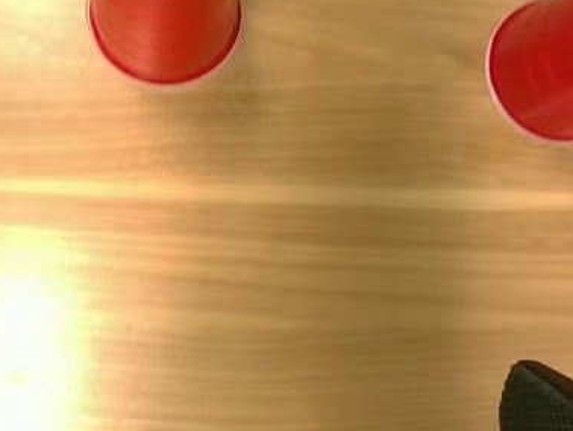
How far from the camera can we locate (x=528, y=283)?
0.399m

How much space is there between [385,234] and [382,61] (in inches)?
4.34

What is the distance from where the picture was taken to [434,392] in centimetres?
38.2

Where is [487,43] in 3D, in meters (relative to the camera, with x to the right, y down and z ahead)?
(0.130, -0.113, 0.401)

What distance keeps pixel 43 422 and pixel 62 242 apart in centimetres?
10.5

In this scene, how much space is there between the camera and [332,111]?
0.377 meters

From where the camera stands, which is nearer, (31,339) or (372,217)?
(31,339)

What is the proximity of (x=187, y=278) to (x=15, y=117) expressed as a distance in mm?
140

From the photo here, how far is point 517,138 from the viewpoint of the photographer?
402 millimetres

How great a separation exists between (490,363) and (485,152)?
13.4 centimetres

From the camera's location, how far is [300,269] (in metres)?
0.368

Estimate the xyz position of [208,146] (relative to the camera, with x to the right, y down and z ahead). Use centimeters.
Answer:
(-4.8, -4.2, 35.9)

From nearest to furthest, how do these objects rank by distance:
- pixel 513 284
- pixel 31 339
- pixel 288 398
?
pixel 31 339 → pixel 288 398 → pixel 513 284

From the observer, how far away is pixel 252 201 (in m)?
0.363

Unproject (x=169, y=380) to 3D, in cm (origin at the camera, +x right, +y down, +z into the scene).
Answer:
(-7.0, 9.7, 34.8)

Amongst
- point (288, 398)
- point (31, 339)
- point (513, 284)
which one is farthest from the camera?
point (513, 284)

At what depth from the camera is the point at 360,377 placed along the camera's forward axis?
0.373 metres

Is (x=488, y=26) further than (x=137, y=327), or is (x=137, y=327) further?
(x=488, y=26)

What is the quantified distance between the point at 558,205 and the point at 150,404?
0.288 m

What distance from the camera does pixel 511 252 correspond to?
398mm

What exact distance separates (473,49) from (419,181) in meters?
0.096

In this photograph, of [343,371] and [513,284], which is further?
[513,284]

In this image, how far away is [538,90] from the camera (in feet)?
1.210
